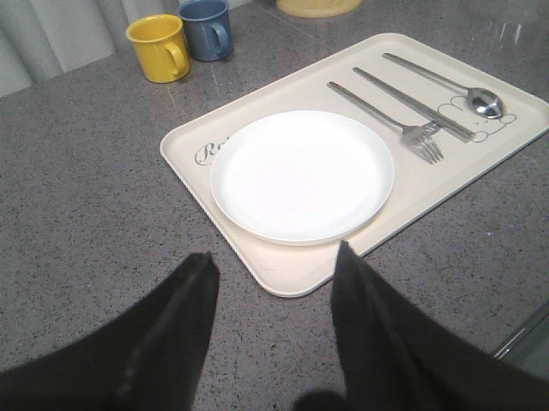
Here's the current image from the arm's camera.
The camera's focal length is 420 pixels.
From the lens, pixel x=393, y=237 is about 37.9 centimetres away.
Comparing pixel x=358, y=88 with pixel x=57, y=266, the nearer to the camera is pixel x=57, y=266.
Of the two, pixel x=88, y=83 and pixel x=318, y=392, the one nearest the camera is pixel x=318, y=392.
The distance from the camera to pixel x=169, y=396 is 8.3 centimetres.
